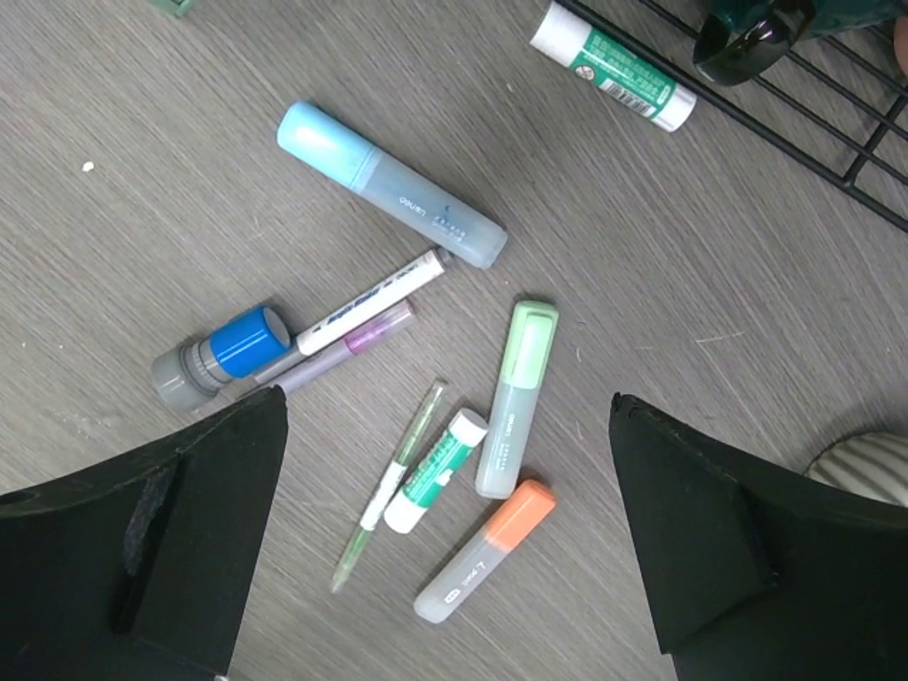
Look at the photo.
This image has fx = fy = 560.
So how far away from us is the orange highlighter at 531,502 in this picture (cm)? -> Around 32.2 centimeters.
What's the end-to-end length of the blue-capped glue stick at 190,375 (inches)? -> Approximately 2.7 inches.
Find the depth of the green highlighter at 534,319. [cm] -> Roughly 28.6 centimeters from the viewpoint.
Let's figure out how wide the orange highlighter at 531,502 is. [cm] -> I'd put it at 2.2 centimeters.
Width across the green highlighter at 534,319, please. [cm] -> Something like 2.2 centimeters.
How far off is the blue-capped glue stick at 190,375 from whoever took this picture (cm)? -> 27.1 centimeters from the camera.
